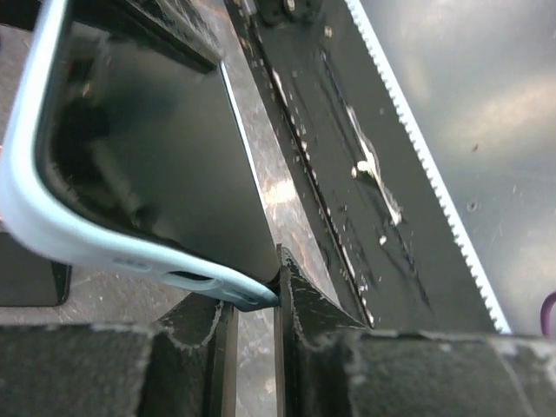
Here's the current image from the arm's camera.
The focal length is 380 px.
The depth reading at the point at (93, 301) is 14.0 inches.
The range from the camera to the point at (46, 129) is 2.7 inches.
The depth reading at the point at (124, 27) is 4.5 inches.
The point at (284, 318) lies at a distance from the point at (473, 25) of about 19.3 inches.
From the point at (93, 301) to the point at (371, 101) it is 14.0 inches.
